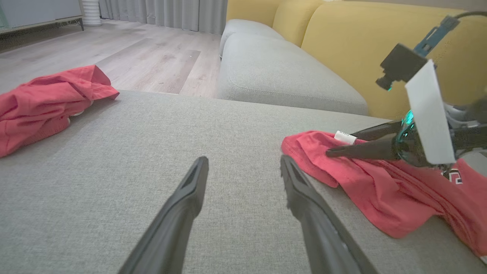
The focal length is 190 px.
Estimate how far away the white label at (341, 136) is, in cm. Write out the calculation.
Physical size ~ 2.6 cm
Opposite edges: (335, 134), (354, 141)
Apparent size = sqrt((354 - 335)**2 + (141 - 134)**2) = 20 px
Distance = focal length * physical size / apparent size = 190 * 2.6 / 20 = 24.7 cm
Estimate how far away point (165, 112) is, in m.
0.34
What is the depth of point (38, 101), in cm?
21.1
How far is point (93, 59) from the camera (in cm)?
149.3
